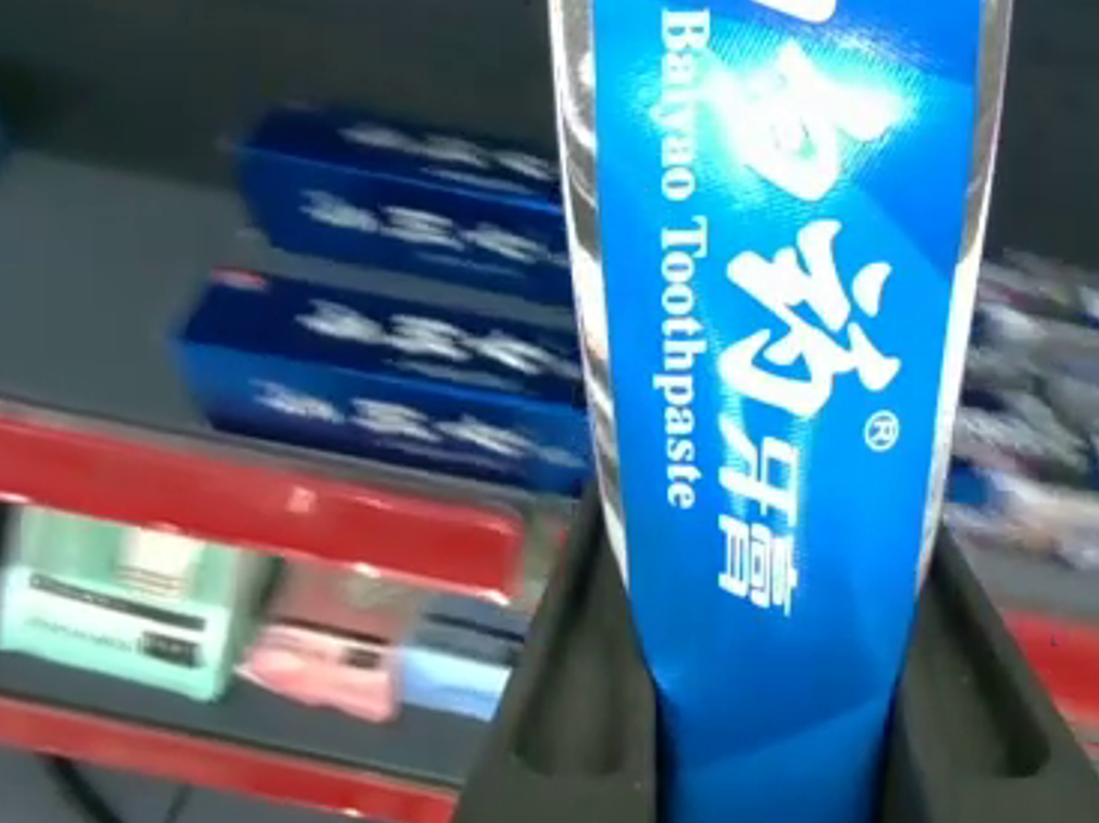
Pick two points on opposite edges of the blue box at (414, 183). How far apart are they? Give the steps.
Real span ≈ 6.0 cm
Endpoints: (398, 266), (425, 128)
Span in the image = √((425 − 398)² + (266 − 128)²) = 141 px
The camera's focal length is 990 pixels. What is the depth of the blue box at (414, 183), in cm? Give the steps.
Depth = focal length × real span / span in the image = 990 × 6.0 / 141 = 42.1 cm
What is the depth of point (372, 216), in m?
0.42
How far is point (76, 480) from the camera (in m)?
0.40
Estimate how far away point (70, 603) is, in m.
0.75
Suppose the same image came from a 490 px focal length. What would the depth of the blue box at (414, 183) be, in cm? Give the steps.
Depth = focal length × real span / span in the image = 490 × 6.0 / 141 = 20.9 cm
